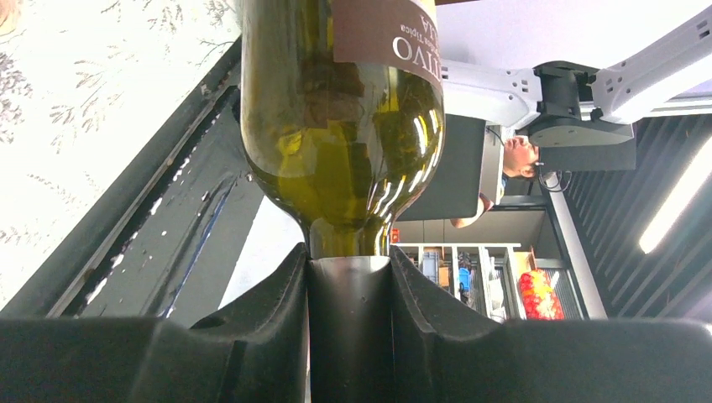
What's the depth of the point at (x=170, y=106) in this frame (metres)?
0.284 metres.
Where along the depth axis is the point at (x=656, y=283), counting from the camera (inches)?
The depth is 131.6 inches.
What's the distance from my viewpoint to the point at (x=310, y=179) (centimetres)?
Somewhere near 10.7 centimetres.
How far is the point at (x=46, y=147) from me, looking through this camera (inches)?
I'd estimate 7.5 inches.
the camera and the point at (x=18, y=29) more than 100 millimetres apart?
Yes
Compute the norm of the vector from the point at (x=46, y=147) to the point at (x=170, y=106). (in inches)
4.2 inches or so.
